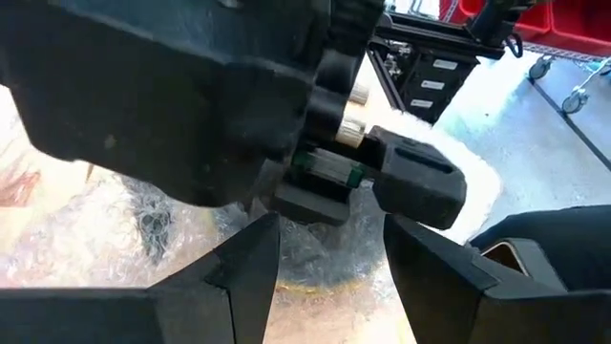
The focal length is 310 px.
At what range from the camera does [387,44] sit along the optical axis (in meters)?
0.475

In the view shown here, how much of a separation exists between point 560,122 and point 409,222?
7.815ft

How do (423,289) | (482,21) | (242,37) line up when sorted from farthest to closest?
(482,21), (423,289), (242,37)

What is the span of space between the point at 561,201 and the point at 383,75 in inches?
58.85

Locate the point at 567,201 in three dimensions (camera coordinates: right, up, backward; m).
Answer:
(1.211, -0.116, -1.427)

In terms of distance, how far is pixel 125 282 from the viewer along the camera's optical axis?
0.571 ft

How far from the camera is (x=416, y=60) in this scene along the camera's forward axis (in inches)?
20.03

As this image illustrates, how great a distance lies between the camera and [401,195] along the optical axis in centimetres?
10.5

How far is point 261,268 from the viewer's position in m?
0.077

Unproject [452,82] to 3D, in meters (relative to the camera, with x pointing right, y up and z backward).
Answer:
(0.258, 0.167, -0.551)

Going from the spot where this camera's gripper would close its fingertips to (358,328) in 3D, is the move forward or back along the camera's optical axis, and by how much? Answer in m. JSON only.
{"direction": "forward", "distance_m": 0.078}

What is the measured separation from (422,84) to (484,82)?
70.76 inches

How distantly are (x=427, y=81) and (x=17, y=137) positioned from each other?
0.548 m

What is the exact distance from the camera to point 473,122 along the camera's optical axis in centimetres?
166.8

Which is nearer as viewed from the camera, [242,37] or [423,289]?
[242,37]

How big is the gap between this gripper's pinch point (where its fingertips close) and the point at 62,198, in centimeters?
19.5

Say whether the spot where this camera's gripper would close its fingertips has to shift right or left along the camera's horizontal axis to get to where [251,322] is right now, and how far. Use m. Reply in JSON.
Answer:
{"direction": "left", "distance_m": 0.023}

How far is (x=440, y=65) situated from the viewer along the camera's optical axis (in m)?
0.518

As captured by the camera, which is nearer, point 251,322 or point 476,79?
point 251,322

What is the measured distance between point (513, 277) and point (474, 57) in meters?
0.554

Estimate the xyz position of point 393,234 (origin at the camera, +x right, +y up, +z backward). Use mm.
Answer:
(27, -18, -97)

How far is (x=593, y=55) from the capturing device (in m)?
1.737

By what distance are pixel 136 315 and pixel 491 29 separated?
0.605 metres

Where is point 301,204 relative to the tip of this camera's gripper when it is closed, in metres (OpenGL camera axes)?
(-0.013, 0.009, -0.007)

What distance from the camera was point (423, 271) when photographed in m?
0.079

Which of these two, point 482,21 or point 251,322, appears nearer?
point 251,322

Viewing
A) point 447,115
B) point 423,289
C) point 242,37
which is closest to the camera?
point 242,37
